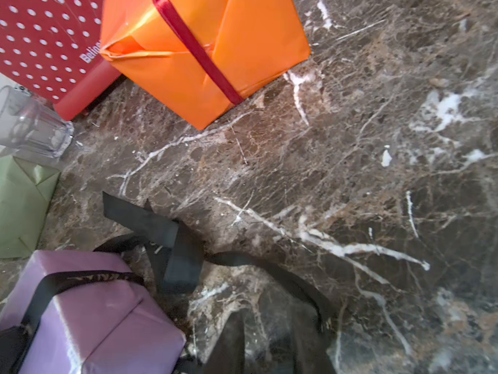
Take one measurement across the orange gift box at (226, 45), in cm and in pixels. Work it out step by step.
Physical size ≈ 16.3 cm
Endpoints: (101, 45), (308, 45)
Size in the image = 308 - 101 = 207 px
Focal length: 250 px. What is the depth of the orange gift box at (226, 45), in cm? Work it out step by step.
Depth = focal length × physical size / size in the image = 250 × 16.3 / 207 = 19.7 cm
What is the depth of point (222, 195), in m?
0.23
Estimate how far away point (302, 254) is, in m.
0.18
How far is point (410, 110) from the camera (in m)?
0.17
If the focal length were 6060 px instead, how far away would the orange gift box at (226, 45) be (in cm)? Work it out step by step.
Depth = focal length × physical size / size in the image = 6060 × 16.3 / 207 = 477.2 cm
